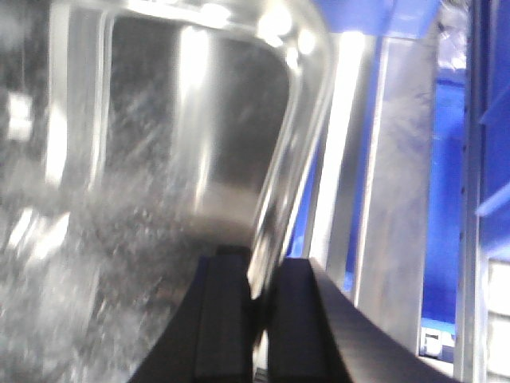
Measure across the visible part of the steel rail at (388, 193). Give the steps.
Physical size ≈ 3.9 cm
Edges: (365, 192), (427, 197)
Size in pixels = √((427 − 365)² + (197 − 192)²) = 62 px
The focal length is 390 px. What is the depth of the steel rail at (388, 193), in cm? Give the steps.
Distance from the camera = focal length × physical size / size in pixels = 390 × 3.9 / 62 = 24.5 cm
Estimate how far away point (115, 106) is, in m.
0.206
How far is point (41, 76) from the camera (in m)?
0.208
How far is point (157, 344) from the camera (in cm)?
7.6
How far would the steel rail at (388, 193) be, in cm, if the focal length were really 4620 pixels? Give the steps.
Distance from the camera = focal length × physical size / size in pixels = 4620 × 3.9 / 62 = 290.6 cm
